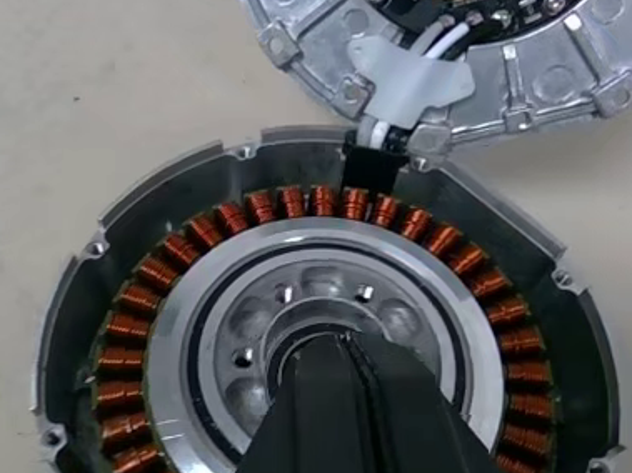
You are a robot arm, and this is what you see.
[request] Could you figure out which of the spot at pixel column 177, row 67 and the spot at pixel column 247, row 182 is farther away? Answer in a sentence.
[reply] Of the spot at pixel column 177, row 67 and the spot at pixel column 247, row 182, the one farther from the camera is the spot at pixel column 177, row 67.
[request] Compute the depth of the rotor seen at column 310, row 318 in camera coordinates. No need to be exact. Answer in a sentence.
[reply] The estimated depth of the rotor seen at column 310, row 318 from the camera is 117 millimetres.
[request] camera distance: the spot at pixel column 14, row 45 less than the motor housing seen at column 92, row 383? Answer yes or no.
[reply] no
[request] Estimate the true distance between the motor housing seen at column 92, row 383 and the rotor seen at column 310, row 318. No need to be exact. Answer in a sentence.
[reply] The motor housing seen at column 92, row 383 and the rotor seen at column 310, row 318 sit about 39 millimetres from each other.
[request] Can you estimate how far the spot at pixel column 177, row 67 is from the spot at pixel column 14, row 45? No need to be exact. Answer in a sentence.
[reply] The spot at pixel column 14, row 45 and the spot at pixel column 177, row 67 are 45 millimetres apart.
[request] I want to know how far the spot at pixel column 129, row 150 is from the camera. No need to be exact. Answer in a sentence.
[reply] The depth of the spot at pixel column 129, row 150 is 160 millimetres.
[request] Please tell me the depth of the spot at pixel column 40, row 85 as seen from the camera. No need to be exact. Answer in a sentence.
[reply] The camera is separated from the spot at pixel column 40, row 85 by 168 millimetres.
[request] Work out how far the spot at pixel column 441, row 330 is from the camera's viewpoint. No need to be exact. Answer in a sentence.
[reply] The range from the camera to the spot at pixel column 441, row 330 is 117 millimetres.
